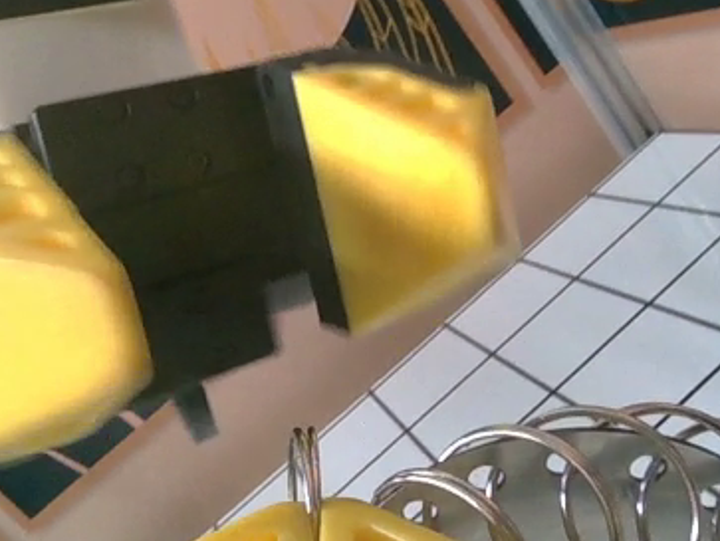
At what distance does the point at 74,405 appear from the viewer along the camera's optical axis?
96 millimetres

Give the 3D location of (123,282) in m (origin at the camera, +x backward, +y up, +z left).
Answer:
(-0.093, -0.001, 0.029)

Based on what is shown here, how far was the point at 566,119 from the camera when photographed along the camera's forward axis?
0.861 meters

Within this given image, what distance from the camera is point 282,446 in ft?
2.648

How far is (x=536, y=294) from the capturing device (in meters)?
0.730

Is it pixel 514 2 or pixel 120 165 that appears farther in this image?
pixel 514 2

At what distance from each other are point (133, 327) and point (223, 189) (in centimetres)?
9.0

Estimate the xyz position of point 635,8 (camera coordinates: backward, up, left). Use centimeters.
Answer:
(-75.4, 24.7, -25.9)

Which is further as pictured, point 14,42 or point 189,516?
point 189,516

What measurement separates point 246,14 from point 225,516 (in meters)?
0.506

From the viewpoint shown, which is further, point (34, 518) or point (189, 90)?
point (34, 518)

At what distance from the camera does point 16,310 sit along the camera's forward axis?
9.3 cm

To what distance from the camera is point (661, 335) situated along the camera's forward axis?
22.64 inches

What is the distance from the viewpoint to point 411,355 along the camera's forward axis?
2.574ft

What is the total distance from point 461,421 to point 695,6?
409 millimetres

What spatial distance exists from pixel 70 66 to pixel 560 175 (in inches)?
29.90

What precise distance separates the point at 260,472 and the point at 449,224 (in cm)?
71.6

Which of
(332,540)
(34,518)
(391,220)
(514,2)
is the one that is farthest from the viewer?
(514,2)

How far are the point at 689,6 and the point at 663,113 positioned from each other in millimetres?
160

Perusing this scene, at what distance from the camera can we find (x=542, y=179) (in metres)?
0.866

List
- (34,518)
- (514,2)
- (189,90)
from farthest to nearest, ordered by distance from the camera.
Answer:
1. (514,2)
2. (34,518)
3. (189,90)

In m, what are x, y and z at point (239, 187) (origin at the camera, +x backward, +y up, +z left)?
(-0.182, 0.019, 0.028)

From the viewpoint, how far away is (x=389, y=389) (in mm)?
760
